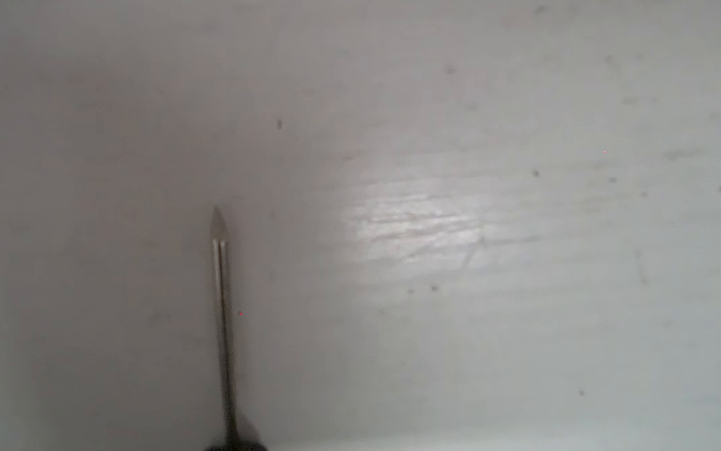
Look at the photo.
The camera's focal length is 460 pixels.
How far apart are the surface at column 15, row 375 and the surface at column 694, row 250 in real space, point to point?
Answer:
10.8 cm or so.
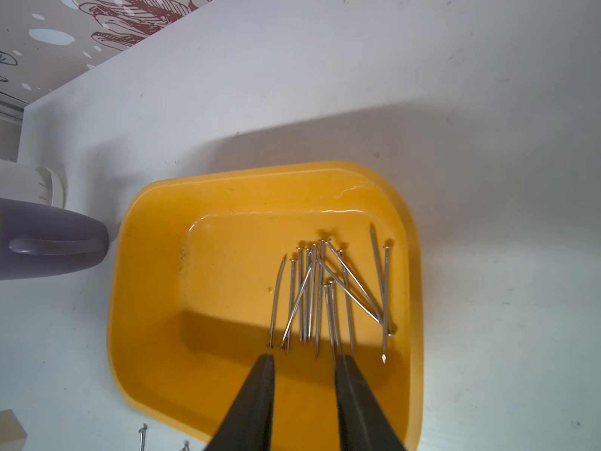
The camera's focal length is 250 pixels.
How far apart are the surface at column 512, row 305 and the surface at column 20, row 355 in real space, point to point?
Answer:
64.3 cm or so.
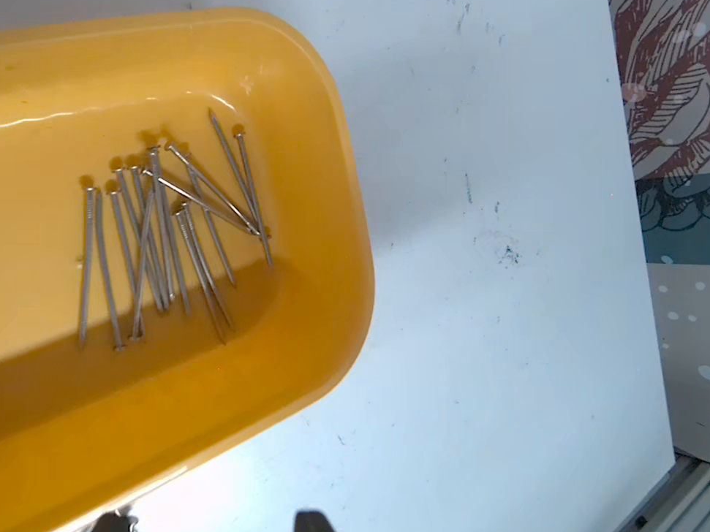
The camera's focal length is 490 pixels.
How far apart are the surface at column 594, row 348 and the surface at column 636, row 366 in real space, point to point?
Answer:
7.6 cm or so.
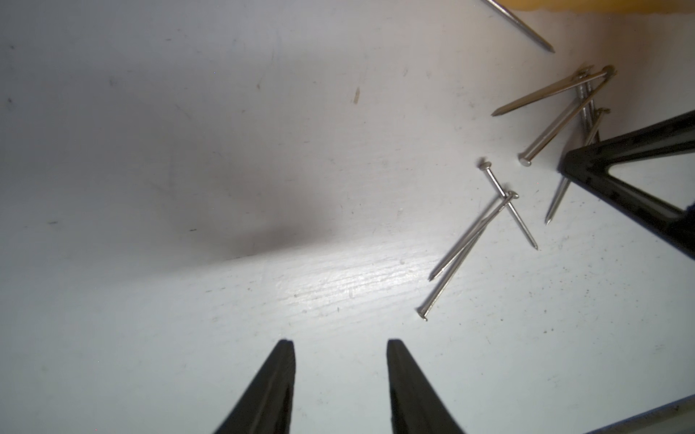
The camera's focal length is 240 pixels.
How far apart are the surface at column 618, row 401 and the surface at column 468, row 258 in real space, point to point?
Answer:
21.6 cm or so.
